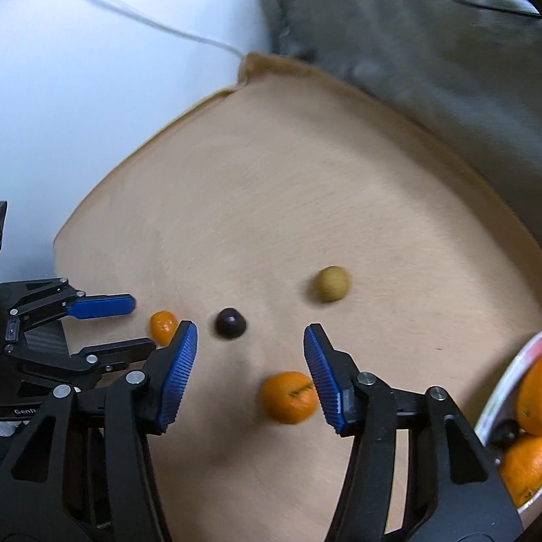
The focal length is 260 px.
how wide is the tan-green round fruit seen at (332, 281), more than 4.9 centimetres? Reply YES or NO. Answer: NO
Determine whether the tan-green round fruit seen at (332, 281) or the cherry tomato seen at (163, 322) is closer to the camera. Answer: the tan-green round fruit
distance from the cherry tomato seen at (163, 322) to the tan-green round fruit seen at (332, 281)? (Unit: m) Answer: around 0.127 metres
